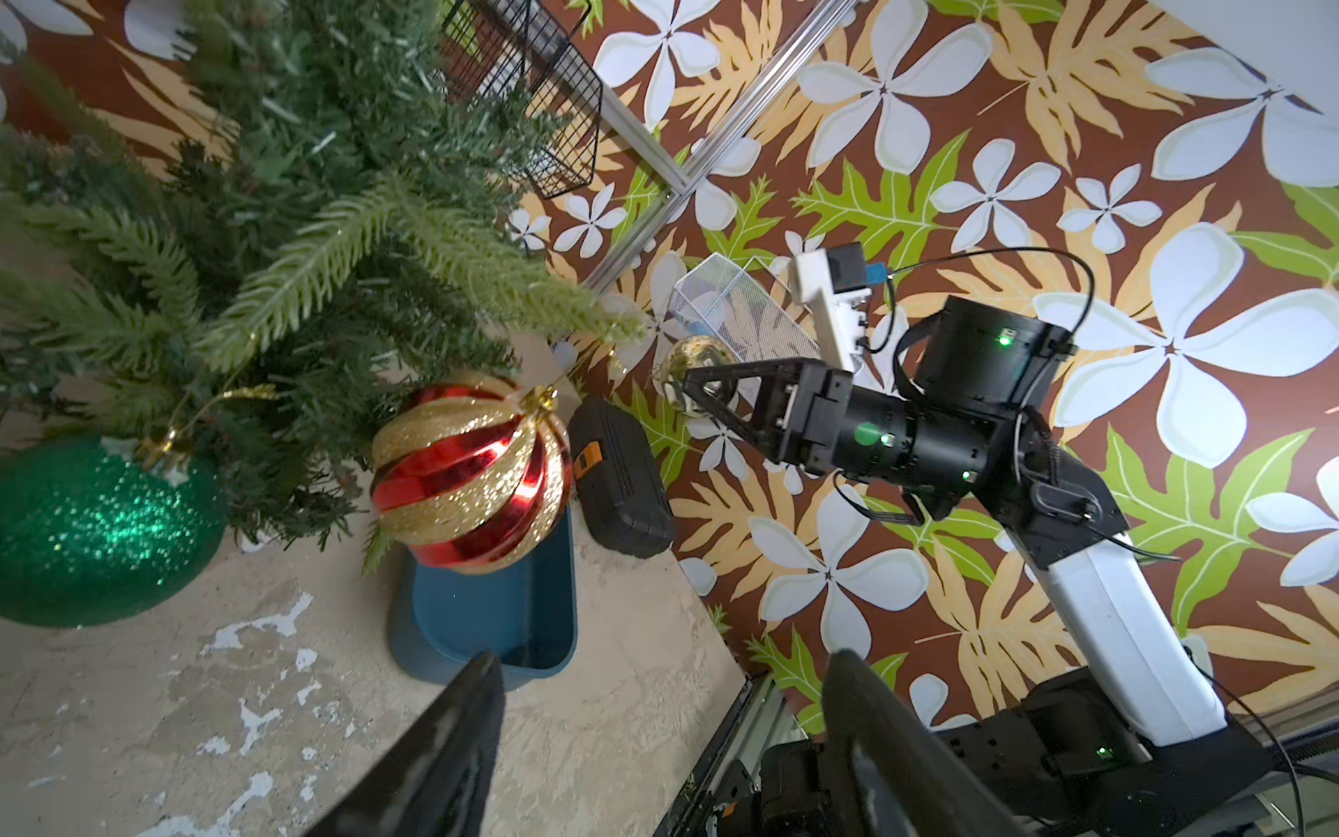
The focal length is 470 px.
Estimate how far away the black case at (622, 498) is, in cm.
72.4
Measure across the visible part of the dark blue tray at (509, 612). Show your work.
Physical span ≈ 17.1 cm
Edge pixels: (391, 645), (574, 590)
Span in pixels = √((574 − 391)² + (645 − 590)²) = 191 px
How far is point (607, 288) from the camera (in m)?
0.963
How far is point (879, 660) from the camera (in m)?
0.715
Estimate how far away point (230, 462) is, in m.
0.182
